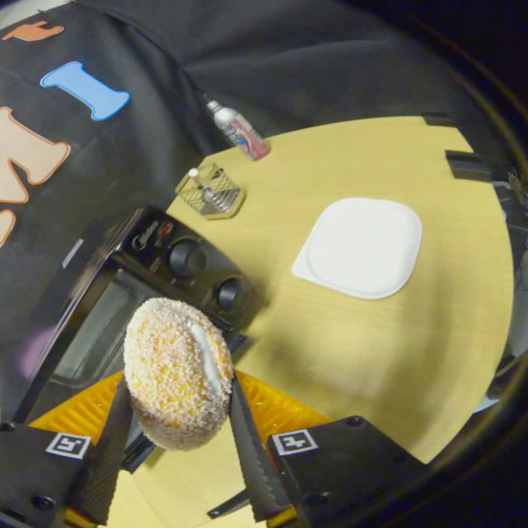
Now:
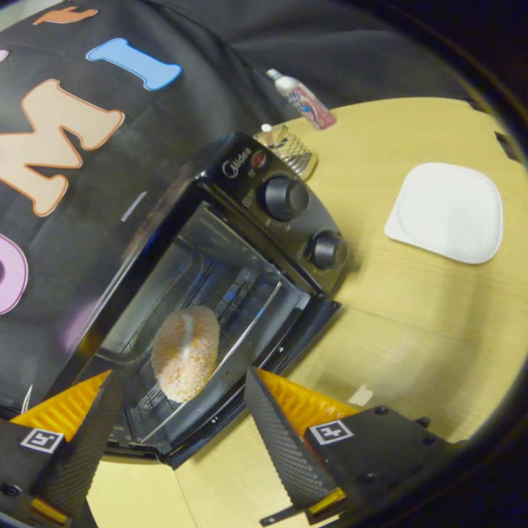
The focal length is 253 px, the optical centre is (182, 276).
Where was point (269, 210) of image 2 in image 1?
[174, 271]
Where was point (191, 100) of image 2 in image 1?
[136, 130]
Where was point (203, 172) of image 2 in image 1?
[118, 246]
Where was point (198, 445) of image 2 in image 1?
[145, 453]
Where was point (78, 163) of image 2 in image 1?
[24, 198]
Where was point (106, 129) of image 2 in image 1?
[52, 162]
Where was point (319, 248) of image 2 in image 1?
[223, 294]
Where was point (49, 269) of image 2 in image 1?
[0, 300]
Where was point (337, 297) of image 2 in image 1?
[247, 330]
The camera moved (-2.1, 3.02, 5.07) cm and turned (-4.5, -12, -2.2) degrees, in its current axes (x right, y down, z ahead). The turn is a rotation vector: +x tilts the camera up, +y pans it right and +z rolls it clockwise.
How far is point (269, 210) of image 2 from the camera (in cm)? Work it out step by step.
In image 1: (174, 271)
Lens distortion: too large to triangulate
Estimated depth ≈ 15.9 cm
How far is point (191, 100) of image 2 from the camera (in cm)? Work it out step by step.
In image 1: (136, 130)
Lens distortion: too large to triangulate
Estimated depth ≈ 55.3 cm
